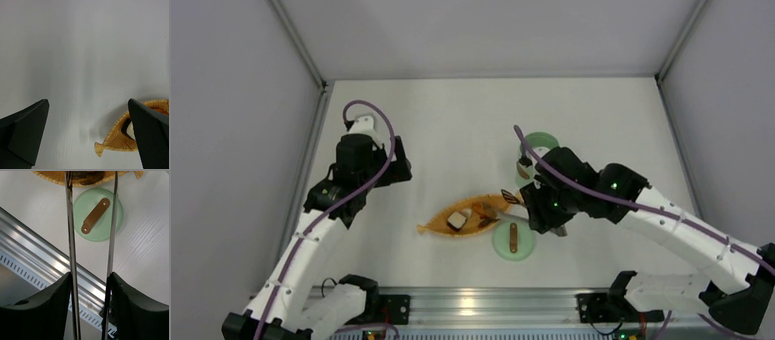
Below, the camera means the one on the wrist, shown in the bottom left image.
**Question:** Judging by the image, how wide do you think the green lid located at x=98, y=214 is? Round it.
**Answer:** It's about 8 centimeters across.

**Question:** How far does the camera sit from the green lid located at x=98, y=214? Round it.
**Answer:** Maybe 27 centimeters.

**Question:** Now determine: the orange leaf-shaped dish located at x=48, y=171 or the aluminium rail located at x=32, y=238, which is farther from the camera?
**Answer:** Probably the aluminium rail.

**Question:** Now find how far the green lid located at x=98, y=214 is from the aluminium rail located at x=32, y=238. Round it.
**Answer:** About 18 centimeters apart.

